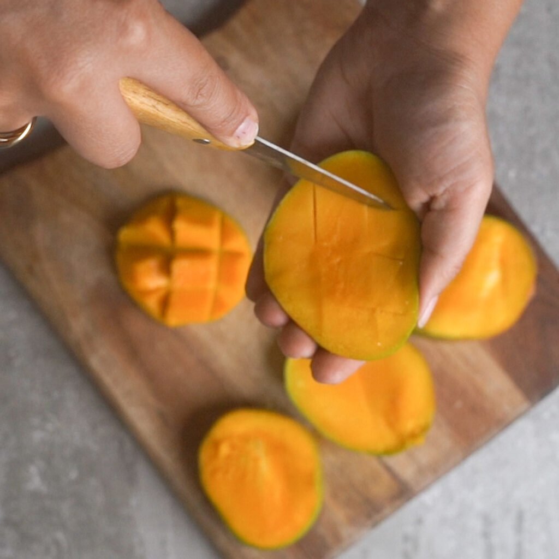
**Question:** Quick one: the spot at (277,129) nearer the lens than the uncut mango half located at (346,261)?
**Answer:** No.

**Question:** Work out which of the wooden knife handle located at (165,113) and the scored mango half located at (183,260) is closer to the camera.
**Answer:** The wooden knife handle.

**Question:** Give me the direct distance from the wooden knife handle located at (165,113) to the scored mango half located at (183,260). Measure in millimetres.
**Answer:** Roughly 174 mm.

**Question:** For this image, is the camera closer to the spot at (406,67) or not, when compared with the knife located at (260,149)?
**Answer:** No.

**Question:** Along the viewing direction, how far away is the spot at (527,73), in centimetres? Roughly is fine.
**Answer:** Roughly 67 cm.

